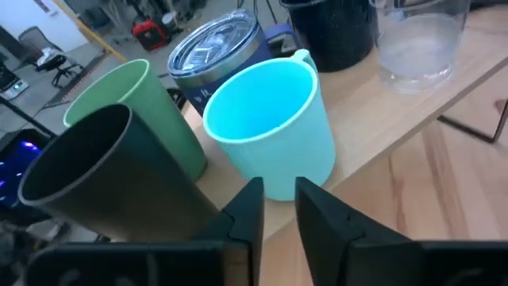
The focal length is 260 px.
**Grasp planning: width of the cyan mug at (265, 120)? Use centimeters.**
7.3 cm.

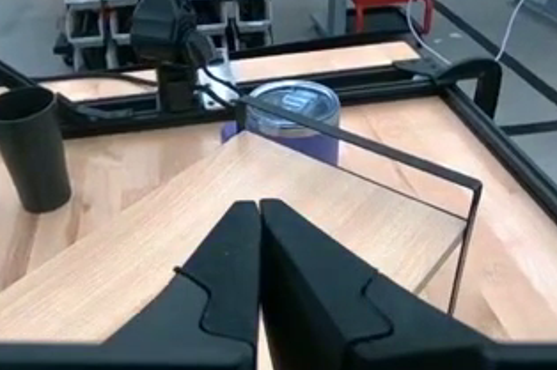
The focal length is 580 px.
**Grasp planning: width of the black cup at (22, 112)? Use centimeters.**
6.5 cm.

